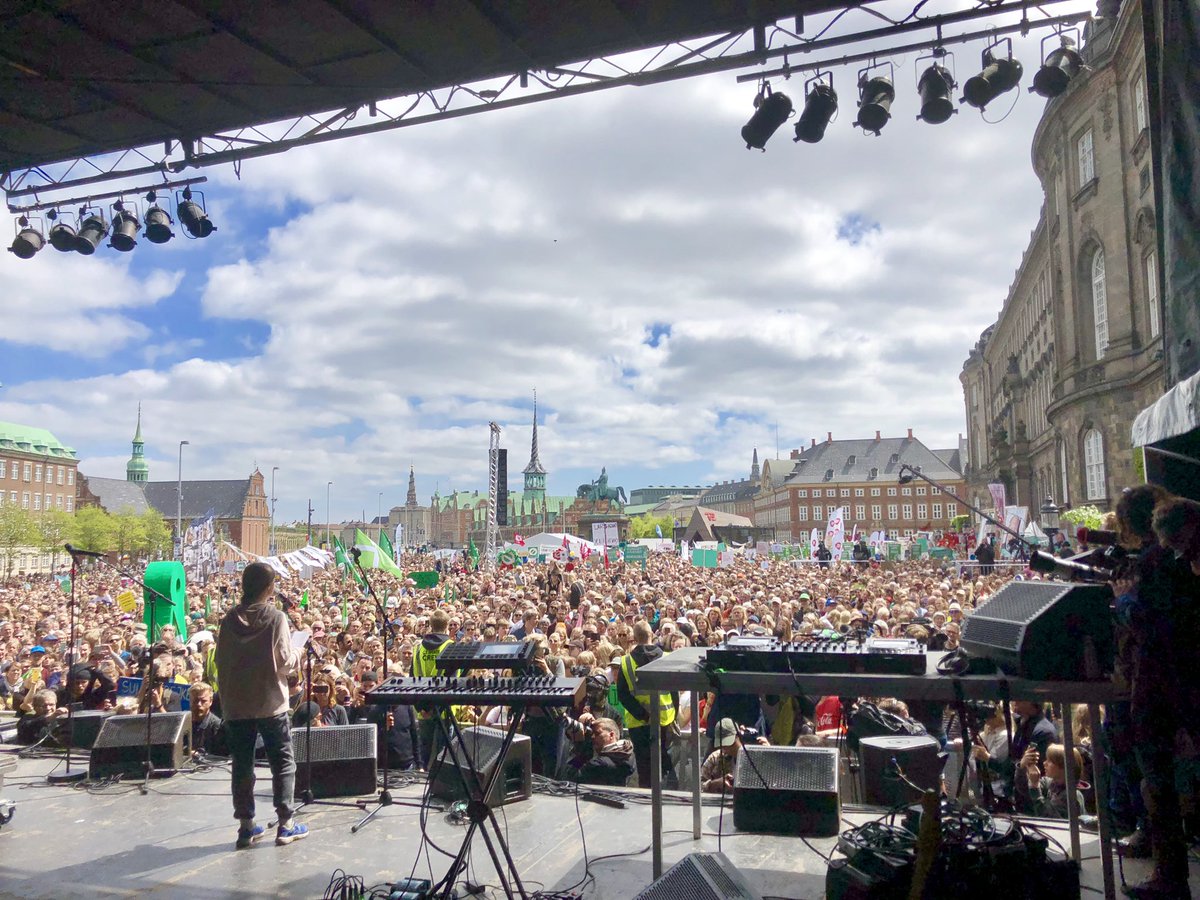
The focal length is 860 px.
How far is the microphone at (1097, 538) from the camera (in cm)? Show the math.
Edge pixels: (1077, 539), (1118, 534)
Physical size across the line of sight ≈ 19.4 cm
Apparent size = √((1118 - 1077)² + (539 - 534)²) = 41 px
Distance from the camera = focal length · physical size / apparent size = 860 · 19.4 / 41 = 406.9 cm
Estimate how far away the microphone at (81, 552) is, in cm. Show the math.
Edge pixels: (63, 546), (102, 557)
Physical size across the line of sight ≈ 30.4 cm
Apparent size = √((102 - 63)² + (557 - 546)²) = 41 px
Distance from the camera = focal length · physical size / apparent size = 860 · 30.4 / 41 = 637.7 cm
